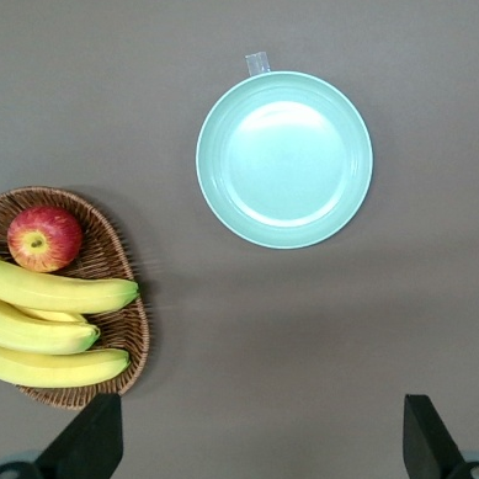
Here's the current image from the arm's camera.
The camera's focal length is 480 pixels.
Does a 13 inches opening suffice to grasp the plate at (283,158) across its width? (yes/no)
Yes
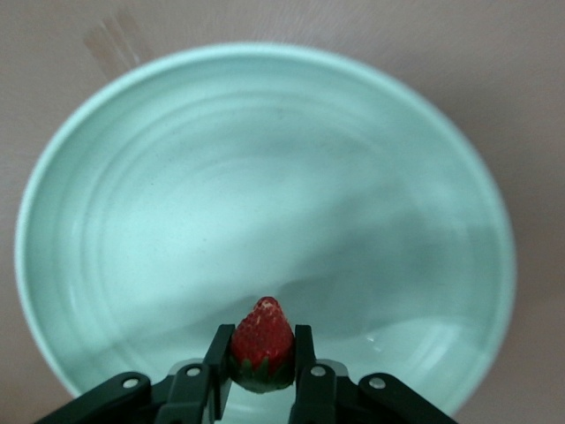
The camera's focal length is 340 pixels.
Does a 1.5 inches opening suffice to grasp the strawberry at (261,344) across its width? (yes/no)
Yes
